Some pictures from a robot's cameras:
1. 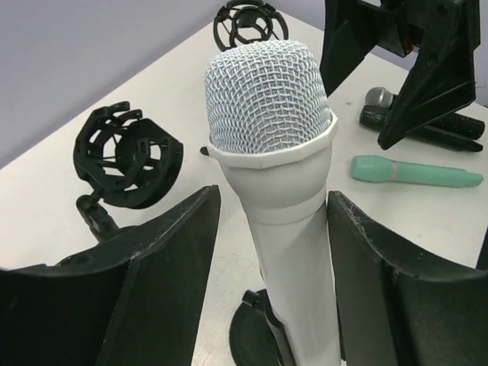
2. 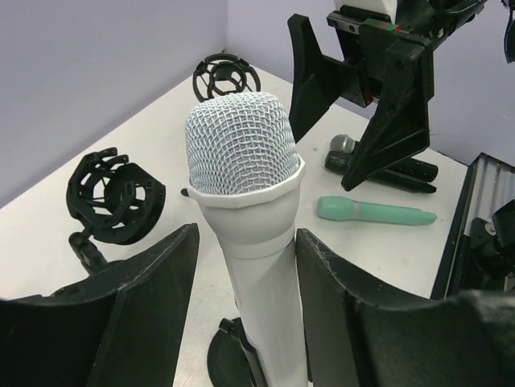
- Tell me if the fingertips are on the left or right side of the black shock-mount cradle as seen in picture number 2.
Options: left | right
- right
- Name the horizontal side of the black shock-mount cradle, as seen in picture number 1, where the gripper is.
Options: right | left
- right
